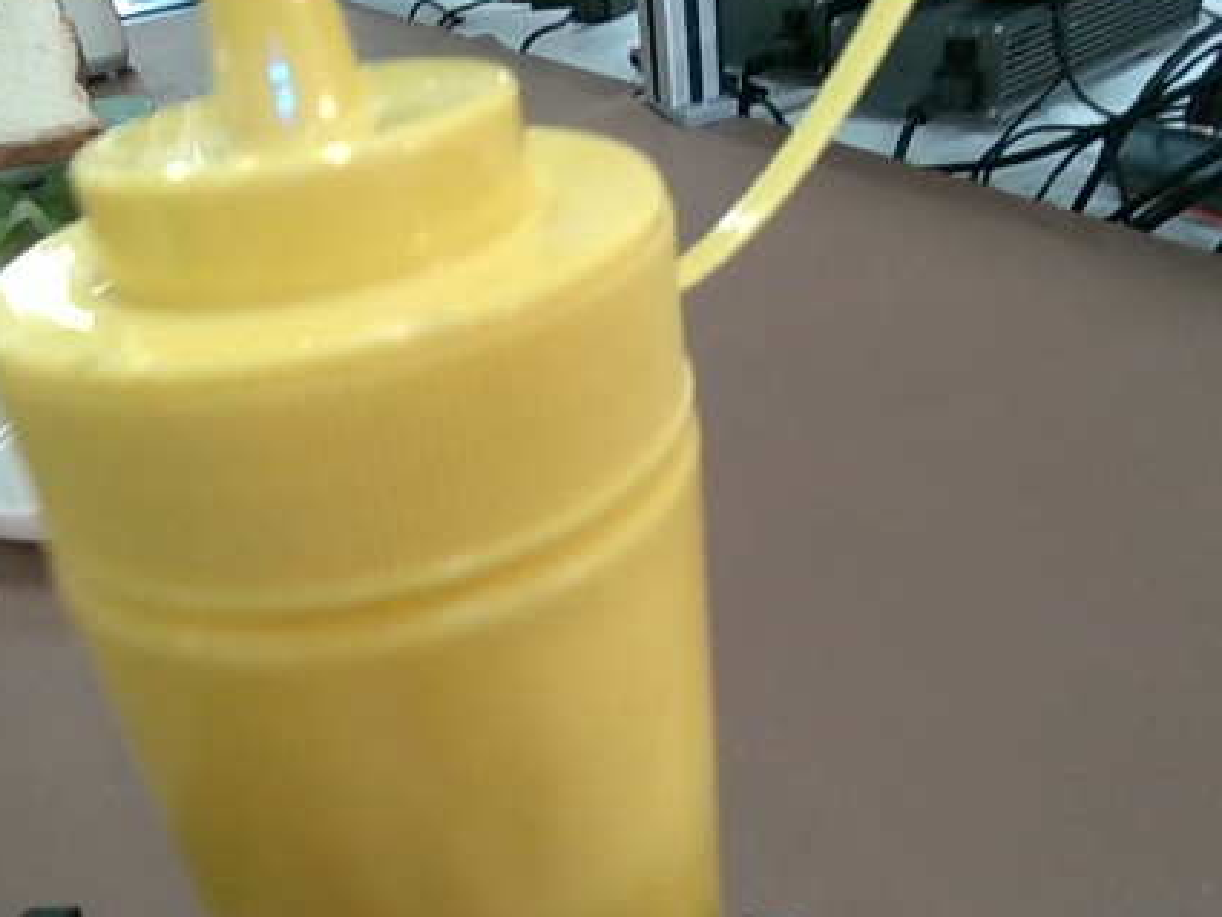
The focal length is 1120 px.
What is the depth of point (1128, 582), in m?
0.289
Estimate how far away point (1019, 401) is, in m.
0.374
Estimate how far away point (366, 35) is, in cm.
125.3
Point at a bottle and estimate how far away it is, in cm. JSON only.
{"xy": [363, 472], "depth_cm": 7.8}
